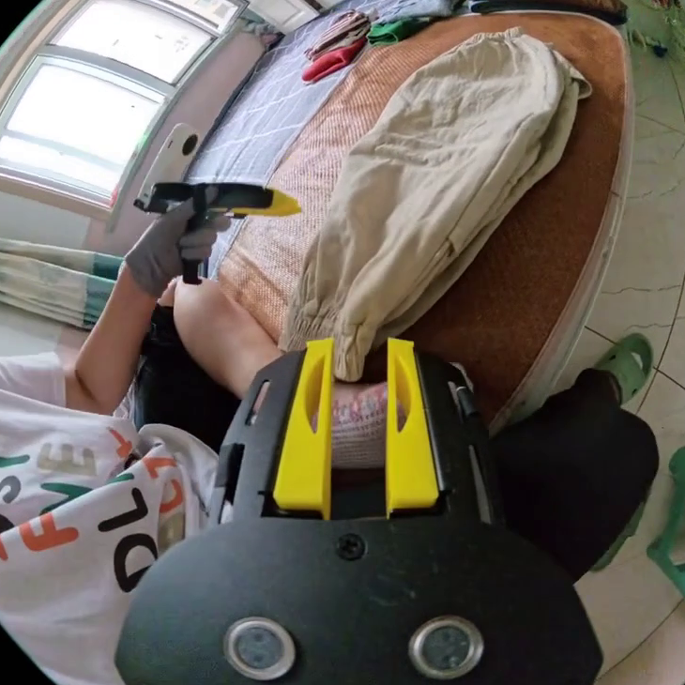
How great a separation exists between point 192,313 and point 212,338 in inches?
2.16

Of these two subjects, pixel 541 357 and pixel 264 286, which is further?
pixel 264 286

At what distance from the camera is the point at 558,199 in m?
0.179

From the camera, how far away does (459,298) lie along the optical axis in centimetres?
23.3

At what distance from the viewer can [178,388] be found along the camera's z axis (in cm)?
37.5

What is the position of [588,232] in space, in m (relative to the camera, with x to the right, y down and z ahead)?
(0.223, -0.104, 0.160)

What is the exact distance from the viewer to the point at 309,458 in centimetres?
7.0

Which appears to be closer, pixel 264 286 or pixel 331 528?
pixel 331 528

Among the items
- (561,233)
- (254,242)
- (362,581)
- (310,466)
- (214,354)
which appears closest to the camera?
(362,581)

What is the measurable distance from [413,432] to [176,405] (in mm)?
411

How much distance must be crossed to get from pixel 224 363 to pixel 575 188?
485mm

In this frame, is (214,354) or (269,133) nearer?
(214,354)

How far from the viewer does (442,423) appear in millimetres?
75

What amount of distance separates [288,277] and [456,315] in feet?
0.934

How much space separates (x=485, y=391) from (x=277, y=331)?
1.033 ft

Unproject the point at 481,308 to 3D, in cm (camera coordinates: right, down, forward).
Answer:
(12.7, -3.2, 21.8)

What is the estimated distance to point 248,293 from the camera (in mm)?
498

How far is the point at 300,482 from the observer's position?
0.209ft

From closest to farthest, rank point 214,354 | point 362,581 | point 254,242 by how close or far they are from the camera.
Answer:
1. point 362,581
2. point 214,354
3. point 254,242

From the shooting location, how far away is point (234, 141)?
951mm

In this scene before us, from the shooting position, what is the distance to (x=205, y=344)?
37.4cm

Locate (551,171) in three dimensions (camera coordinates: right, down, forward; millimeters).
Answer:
(212, -181, 183)

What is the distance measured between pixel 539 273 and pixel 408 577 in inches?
9.69
